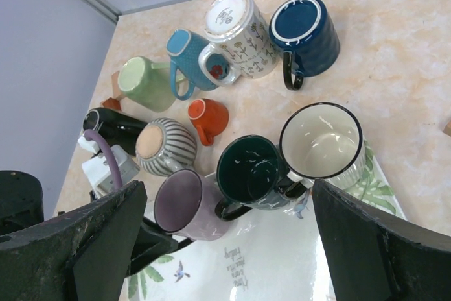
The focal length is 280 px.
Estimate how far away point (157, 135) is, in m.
0.46
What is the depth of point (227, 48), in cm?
41.5
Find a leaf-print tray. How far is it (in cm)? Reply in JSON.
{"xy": [263, 263], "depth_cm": 39.3}
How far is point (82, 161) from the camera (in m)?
0.67
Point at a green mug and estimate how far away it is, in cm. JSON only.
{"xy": [143, 78], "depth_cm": 50.7}
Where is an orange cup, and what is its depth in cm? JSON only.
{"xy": [208, 112], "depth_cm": 46.3}
